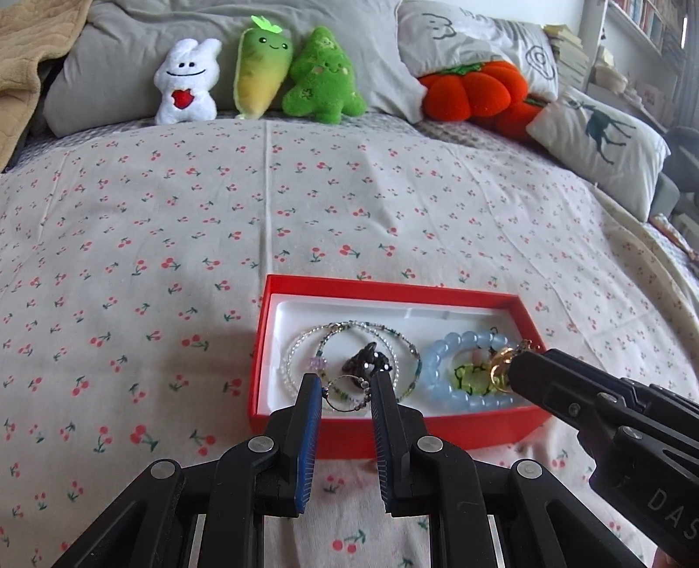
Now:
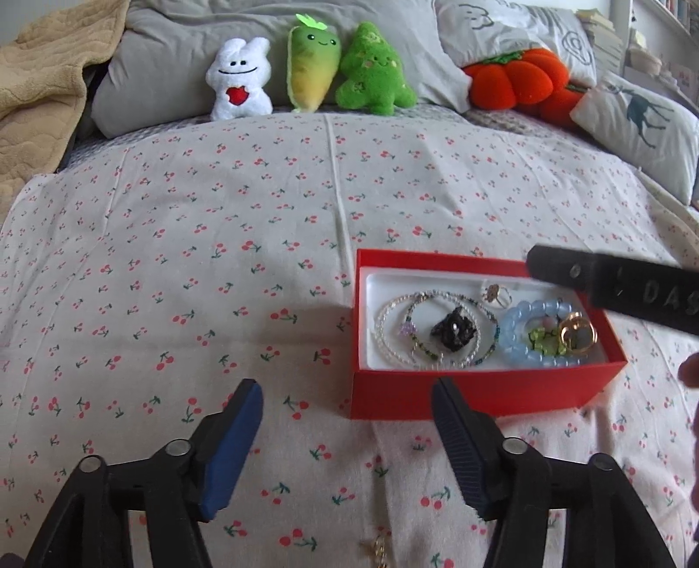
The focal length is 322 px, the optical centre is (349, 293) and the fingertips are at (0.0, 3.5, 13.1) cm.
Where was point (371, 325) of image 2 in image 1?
[277, 359]
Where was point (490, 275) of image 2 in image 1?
[416, 303]
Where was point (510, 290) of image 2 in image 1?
[437, 320]
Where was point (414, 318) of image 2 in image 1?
[325, 351]
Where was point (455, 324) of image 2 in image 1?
[367, 362]
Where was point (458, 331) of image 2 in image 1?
[371, 369]
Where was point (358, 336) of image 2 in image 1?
[260, 372]
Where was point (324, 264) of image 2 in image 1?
[242, 286]
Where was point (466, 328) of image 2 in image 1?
[381, 366]
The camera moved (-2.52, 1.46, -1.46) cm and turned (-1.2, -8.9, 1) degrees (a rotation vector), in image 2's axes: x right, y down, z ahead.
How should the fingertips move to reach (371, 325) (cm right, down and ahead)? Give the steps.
In image 1: (277, 359)
Lens distortion: small
Corrected for the turn = (277, 359) rotated by (1.2, 8.9, -1) degrees = (329, 351)
Parallax in x = 329 - 371 = -42 px
Pixels from centre = 329 - 349 = -20 px
Depth = (focal length · move right - pixels from centre · move ahead) / parallax = (322 · (-2.52) - (-20) · (-1.46)) / (-42) = (-811.44 - 29.2) / (-42) = -840.64 / (-42) = 20.0 cm
Right of the camera = (x - centre x) · depth / focal length = (371 - 349) · 20.0 / 322 = 1.4 cm
Down from the camera = (y - centre y) · depth / focal length = (325 - 293) · 20.0 / 322 = 2.0 cm
Offset = (right, down, depth) - fingertips = (1.4, 2.0, 20.0) - (0.0, 3.5, 13.1) = (1.4, -1.5, 6.9) cm
Is that point where the fingertips would close? no
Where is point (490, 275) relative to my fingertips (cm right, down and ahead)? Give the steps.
In image 1: (416, 303)
Lens distortion: too large to triangulate
Estimated depth ≈ 22.0 cm
Right of the camera ≈ 10.3 cm
Down from the camera ≈ -1.3 cm
Offset = (right, down, depth) - fingertips = (10.3, -1.3, 22.0) - (0.0, 3.5, 13.1) = (10.3, -4.8, 8.9) cm
Is that point where the fingertips would close? no
